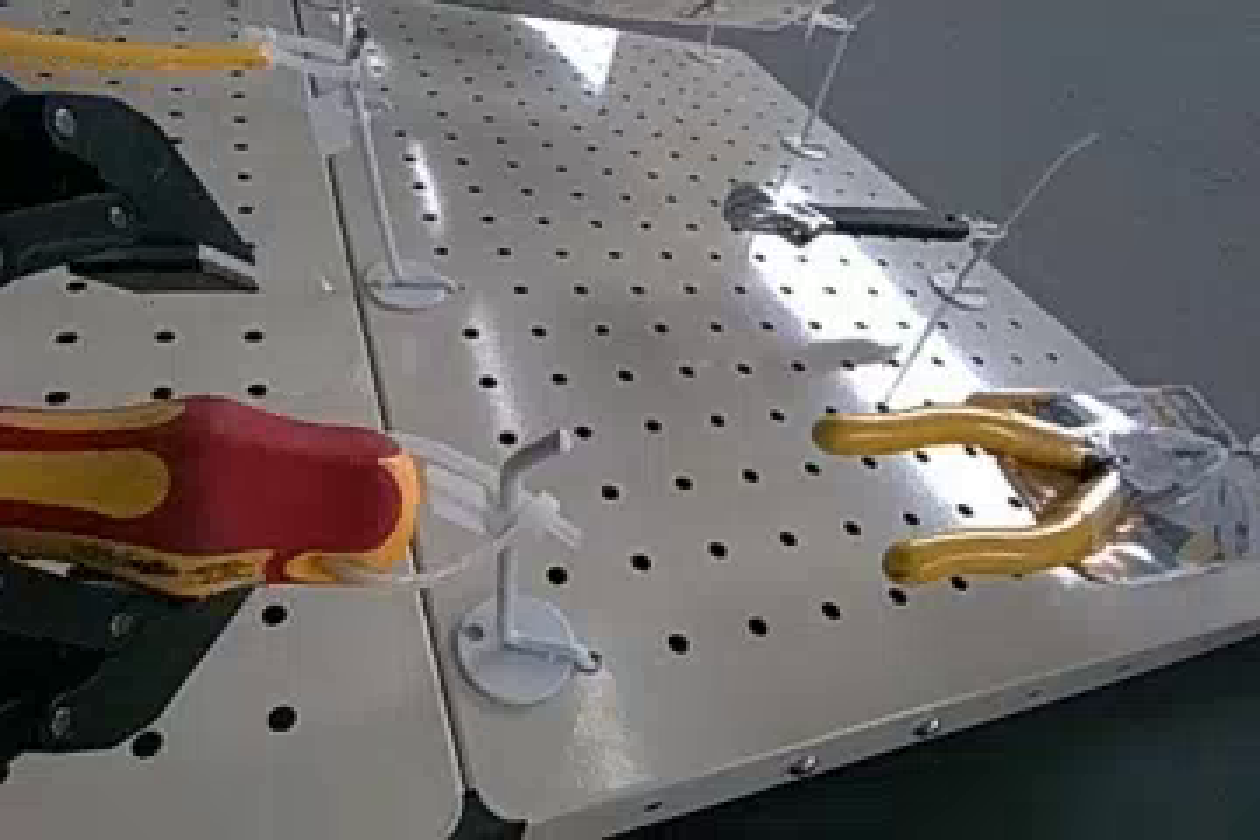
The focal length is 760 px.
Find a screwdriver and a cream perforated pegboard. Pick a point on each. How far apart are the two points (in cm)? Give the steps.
Screwdriver: at (197, 495), depth ≈ 11.5 cm
Cream perforated pegboard: at (299, 729), depth ≈ 18.3 cm
Offset across the image ≈ 6.5 cm
Depth offset = 18.3 − 11.5 = 6.8 cm
Distance = √(offset across the image² + depth offset²) = √(6.5² + 6.8²) = 9.4 cm
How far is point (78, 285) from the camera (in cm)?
27.4
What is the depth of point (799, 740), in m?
0.213
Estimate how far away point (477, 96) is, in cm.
48.6
